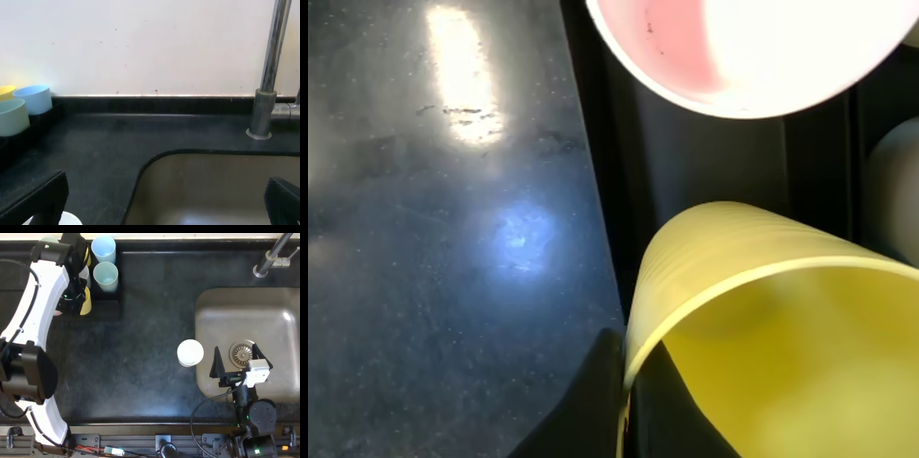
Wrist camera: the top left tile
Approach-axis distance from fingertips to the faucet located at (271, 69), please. 27.5 cm.
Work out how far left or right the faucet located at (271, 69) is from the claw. Right 17.2 cm.
